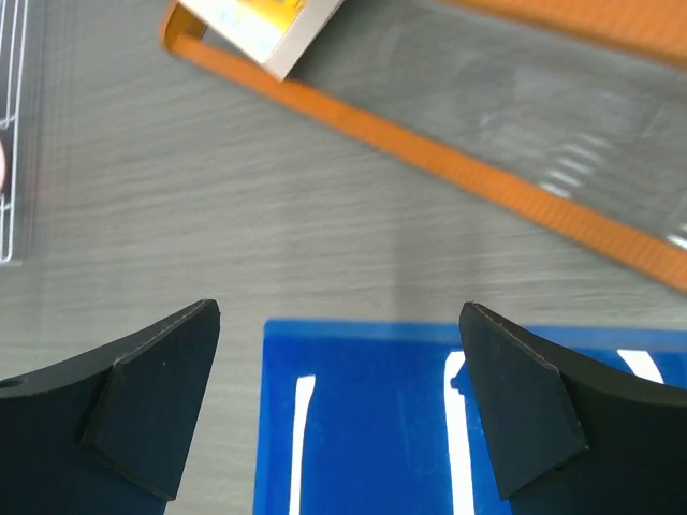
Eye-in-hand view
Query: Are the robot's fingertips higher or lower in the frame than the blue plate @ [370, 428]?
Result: higher
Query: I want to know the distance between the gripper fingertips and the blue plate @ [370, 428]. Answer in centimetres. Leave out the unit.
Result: 19.7
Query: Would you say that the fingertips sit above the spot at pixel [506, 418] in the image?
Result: yes
